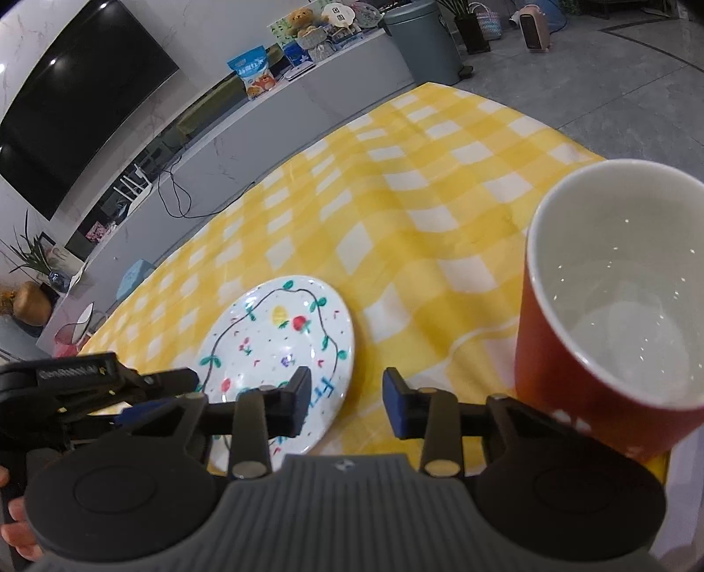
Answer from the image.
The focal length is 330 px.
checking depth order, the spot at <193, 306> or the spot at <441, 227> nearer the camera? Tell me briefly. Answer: The spot at <441, 227> sits closer.
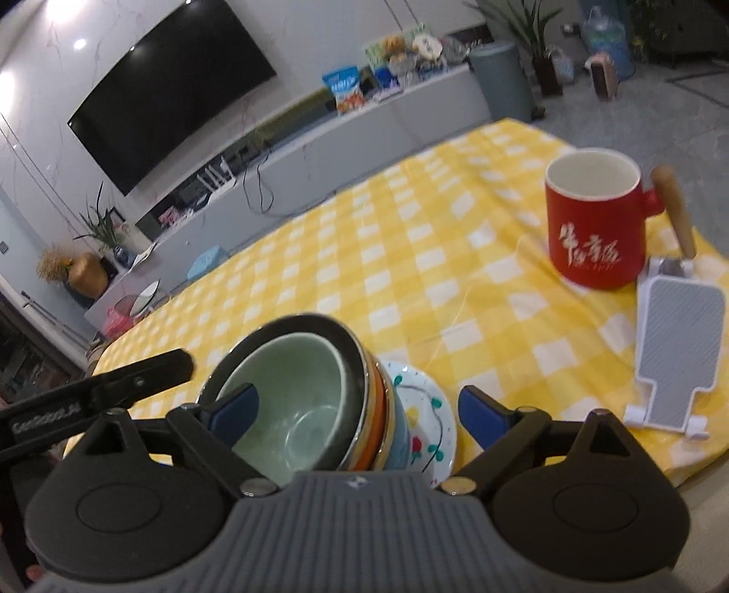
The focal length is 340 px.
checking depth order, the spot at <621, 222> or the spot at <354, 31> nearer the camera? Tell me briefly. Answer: The spot at <621, 222> sits closer.
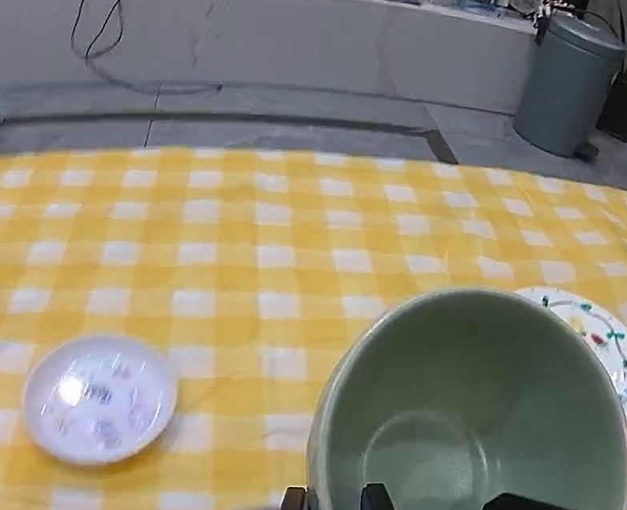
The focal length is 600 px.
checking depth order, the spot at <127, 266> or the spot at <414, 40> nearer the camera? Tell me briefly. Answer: The spot at <127, 266> sits closer.
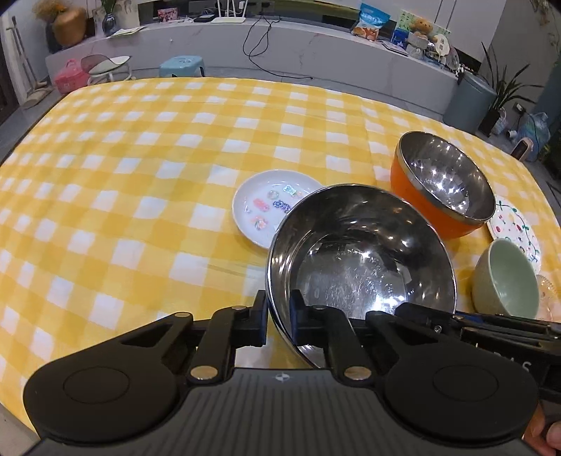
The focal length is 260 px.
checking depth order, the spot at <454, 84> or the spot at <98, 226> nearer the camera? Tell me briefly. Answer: The spot at <98, 226> sits closer.
